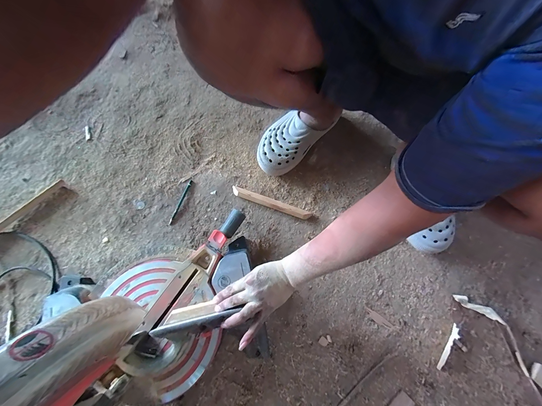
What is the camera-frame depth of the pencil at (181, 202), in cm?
62.2
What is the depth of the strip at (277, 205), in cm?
61.7
